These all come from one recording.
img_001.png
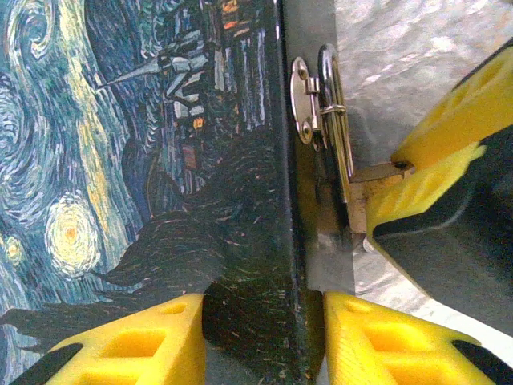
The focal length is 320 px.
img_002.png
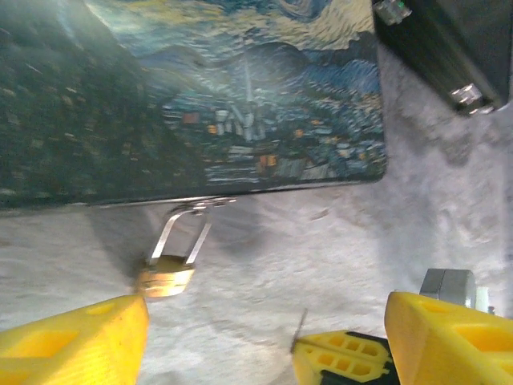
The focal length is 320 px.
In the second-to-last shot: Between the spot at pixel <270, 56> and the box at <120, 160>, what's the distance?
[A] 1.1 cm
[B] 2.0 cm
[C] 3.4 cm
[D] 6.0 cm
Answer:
[D]
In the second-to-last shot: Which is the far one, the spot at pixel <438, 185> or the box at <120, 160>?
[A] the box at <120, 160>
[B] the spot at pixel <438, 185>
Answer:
[A]
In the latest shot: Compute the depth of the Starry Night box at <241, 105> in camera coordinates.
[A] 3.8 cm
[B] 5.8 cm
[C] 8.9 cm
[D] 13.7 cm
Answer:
[D]
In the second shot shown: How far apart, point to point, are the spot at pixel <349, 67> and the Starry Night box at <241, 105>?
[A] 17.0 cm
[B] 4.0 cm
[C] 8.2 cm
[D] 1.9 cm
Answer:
[C]
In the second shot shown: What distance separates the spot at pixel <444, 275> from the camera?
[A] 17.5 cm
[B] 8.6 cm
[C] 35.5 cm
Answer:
[A]
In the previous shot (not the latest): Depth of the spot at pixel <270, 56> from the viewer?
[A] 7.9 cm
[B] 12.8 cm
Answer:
[A]
